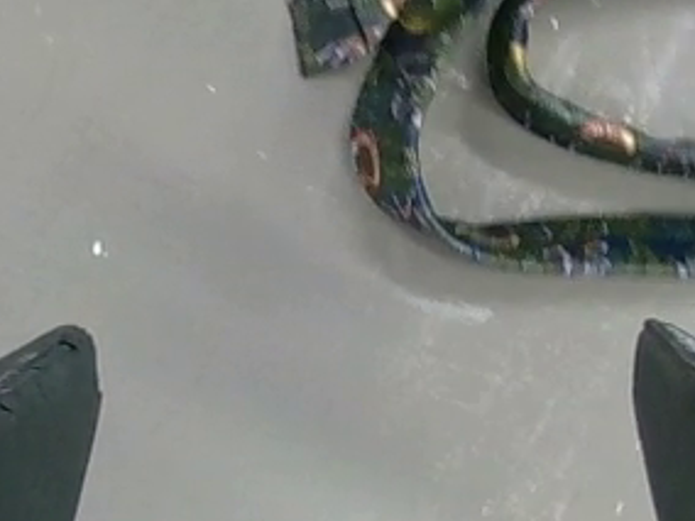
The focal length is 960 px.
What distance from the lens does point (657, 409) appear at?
0.136m

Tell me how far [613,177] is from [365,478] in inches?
5.02

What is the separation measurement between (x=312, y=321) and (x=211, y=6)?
110 mm

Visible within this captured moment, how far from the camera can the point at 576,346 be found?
0.310 metres

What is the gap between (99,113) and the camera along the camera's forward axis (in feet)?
1.013

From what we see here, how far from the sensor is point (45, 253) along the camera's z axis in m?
0.303

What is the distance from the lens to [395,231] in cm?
31.1

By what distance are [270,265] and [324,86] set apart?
6.2cm

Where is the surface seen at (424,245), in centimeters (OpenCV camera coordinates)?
(2.5, -0.5, 31.1)

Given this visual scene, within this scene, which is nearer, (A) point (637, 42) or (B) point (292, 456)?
(B) point (292, 456)

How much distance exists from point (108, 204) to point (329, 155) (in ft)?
0.238

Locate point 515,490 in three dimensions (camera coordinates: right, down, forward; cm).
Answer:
(5.3, 7.3, 30.5)

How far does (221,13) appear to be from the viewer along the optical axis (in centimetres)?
31.5

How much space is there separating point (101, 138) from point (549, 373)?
0.163 m

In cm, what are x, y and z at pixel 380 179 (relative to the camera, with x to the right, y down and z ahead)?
(1.0, -2.6, 30.0)

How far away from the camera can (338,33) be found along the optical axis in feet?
1.012

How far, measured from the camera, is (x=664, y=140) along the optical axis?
31.8cm

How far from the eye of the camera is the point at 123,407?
0.300m
